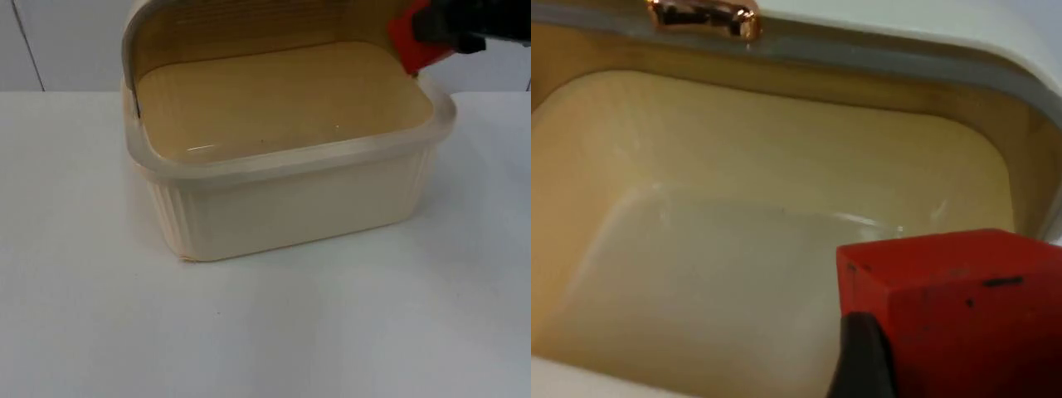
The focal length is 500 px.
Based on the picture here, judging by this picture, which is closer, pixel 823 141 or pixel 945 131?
pixel 945 131

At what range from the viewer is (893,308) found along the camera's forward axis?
0.330 ft

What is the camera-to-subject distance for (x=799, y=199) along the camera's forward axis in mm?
460

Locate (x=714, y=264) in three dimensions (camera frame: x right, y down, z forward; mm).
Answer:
(-69, 44, 428)

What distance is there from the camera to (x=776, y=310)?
400 mm

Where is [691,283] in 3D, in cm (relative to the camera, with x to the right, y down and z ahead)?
(-8.5, 5.8, 41.5)

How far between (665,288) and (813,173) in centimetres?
15.6

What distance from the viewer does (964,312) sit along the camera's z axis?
0.331 ft

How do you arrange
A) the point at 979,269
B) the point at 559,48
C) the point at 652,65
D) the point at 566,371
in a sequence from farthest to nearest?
1. the point at 652,65
2. the point at 559,48
3. the point at 566,371
4. the point at 979,269

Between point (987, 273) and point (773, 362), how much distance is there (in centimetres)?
29.1

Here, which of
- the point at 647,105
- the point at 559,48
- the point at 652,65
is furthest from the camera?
the point at 647,105

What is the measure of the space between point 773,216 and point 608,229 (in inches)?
5.74

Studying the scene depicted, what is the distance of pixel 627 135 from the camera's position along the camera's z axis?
432mm

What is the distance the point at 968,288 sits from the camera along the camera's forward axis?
0.331 ft

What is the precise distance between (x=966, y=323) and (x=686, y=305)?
329mm

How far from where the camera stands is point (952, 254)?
11.9cm

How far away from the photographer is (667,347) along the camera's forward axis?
0.380 meters

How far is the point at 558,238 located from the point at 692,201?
118mm

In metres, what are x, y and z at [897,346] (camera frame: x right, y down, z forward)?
(0.020, 0.026, 0.101)

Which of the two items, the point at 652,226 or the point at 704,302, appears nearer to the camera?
the point at 704,302

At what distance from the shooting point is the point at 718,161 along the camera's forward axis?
450 millimetres

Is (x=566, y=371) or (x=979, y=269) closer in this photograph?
(x=979, y=269)

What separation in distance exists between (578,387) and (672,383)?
0.139m
